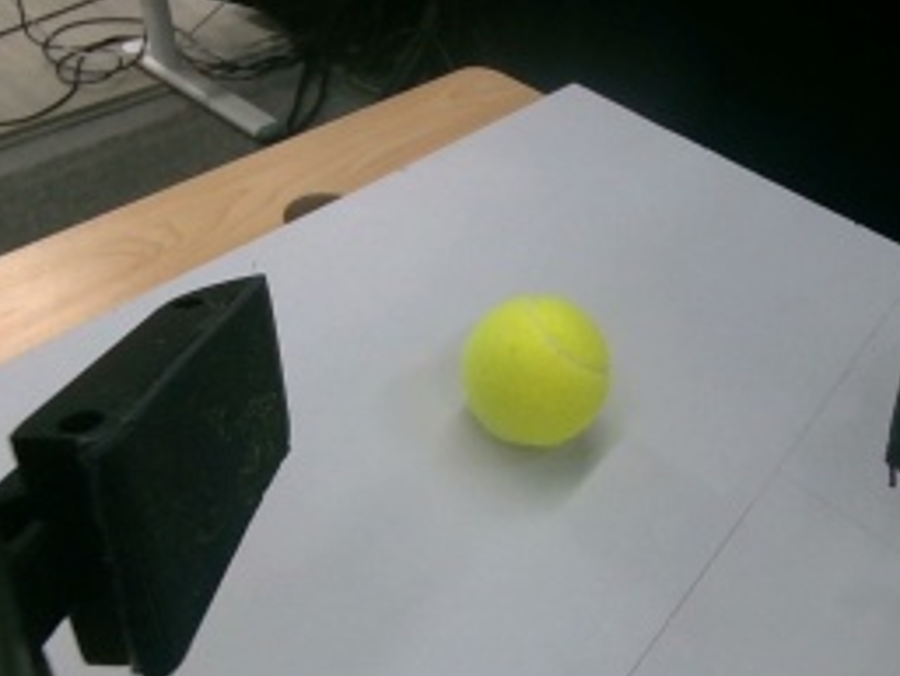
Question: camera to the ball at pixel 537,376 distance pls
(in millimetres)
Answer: About 313 mm from the camera.

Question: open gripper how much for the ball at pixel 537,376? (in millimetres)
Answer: Roughly 63 mm.

